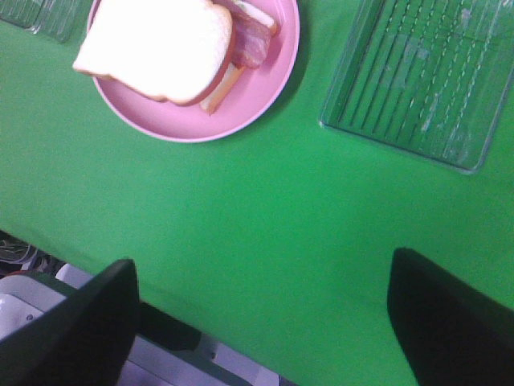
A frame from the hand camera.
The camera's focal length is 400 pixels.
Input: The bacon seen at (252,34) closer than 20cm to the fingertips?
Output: no
